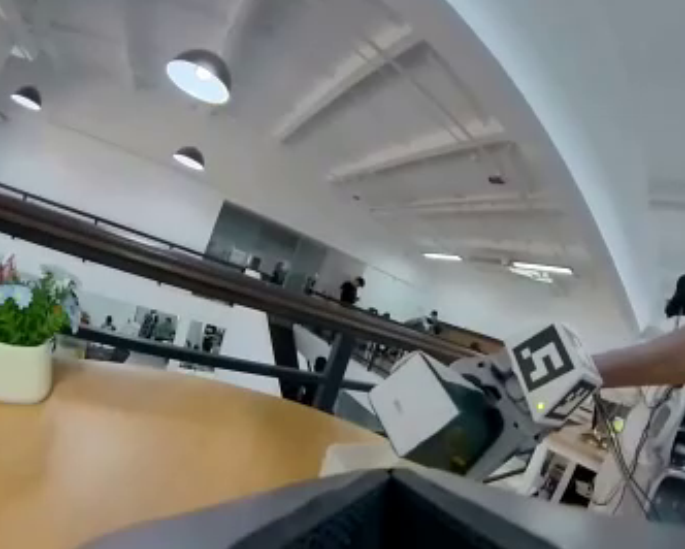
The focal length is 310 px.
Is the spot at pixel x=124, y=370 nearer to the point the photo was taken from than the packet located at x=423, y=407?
No.
